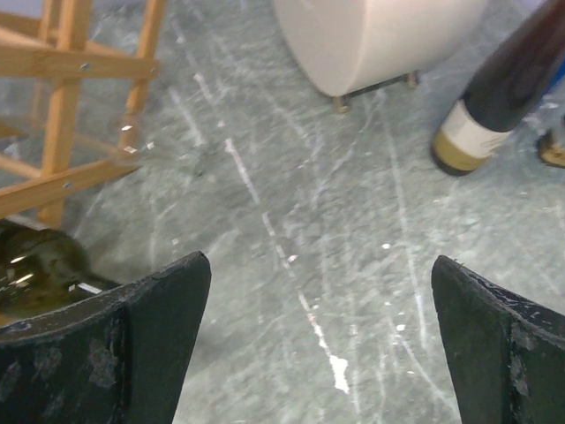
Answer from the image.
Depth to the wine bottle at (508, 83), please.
15.0 in
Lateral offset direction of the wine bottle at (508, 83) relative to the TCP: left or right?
right
